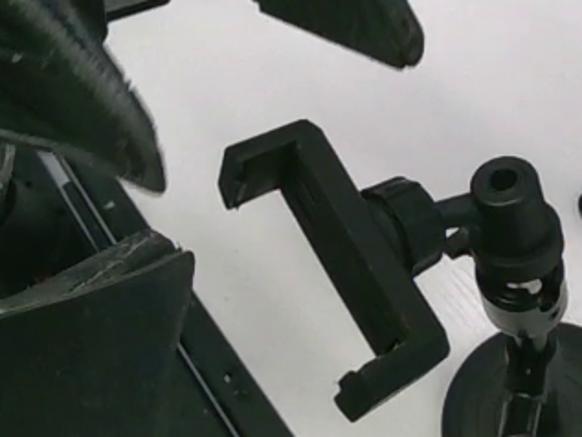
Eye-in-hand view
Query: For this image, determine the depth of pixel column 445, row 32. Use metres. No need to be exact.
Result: approximately 0.56 metres
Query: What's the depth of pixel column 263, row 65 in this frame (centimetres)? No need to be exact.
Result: approximately 61 centimetres
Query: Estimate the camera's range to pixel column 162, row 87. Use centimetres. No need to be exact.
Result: approximately 64 centimetres
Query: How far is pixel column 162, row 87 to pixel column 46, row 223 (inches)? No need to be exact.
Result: approximately 6 inches
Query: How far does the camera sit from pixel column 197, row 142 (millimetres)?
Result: approximately 599 millimetres
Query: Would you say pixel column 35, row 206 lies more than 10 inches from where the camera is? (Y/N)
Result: Y
